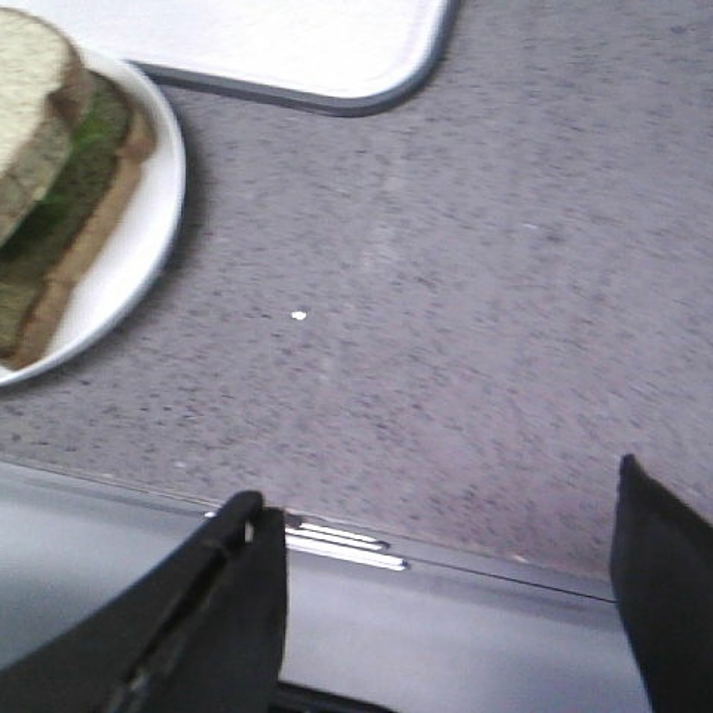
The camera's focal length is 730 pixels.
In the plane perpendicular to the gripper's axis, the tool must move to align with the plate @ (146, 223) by 13.5 cm to the left and 0.2 cm up.
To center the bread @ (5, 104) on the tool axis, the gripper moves 16.8 cm to the left and 5.6 cm up.
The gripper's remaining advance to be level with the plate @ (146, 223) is 23.4 cm.
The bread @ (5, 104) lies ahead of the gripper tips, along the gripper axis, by 19.9 cm.
